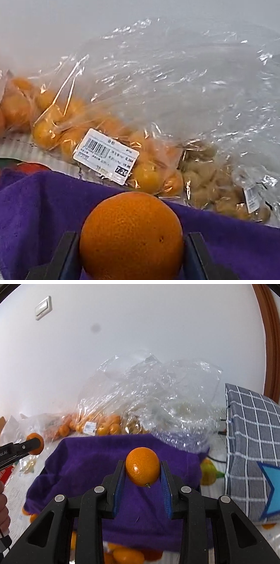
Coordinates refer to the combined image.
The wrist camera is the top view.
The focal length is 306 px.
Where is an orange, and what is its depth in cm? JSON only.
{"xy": [130, 245], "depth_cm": 10.5}
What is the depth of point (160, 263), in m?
0.105
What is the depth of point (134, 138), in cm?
31.9
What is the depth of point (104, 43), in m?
0.299
